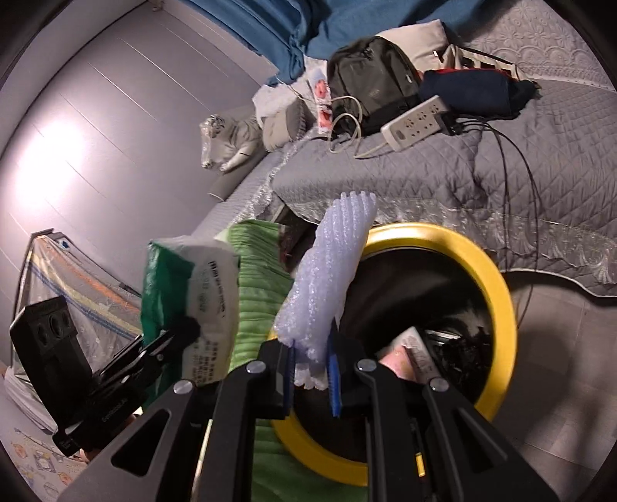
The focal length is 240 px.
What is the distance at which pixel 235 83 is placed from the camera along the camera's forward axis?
175.4cm

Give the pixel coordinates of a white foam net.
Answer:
(328, 278)

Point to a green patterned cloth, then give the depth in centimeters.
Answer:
(262, 293), 43.0 centimeters

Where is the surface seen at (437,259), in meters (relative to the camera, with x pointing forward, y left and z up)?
(0.228, -0.139, 0.003)

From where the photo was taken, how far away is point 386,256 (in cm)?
27.4

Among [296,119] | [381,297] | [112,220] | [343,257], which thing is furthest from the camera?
[112,220]

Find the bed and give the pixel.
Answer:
(521, 162)

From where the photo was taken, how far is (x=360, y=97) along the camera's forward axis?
700mm

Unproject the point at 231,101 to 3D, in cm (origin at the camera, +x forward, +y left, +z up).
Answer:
(180.0, 74.5, 153.9)

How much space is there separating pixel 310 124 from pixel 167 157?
50.34 inches

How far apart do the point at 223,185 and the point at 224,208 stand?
0.972 feet

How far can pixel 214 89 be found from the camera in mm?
1679

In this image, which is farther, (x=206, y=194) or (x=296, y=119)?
(x=206, y=194)

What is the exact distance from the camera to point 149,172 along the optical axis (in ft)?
5.250

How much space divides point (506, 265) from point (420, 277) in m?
0.404

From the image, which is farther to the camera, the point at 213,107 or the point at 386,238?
the point at 213,107

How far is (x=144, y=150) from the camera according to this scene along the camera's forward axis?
1.517m

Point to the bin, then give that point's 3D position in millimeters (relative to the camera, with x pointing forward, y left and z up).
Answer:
(498, 301), at (140, -148, -30)

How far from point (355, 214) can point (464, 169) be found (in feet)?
1.344

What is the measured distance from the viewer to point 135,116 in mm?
1358

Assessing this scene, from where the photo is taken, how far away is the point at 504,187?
0.334 meters
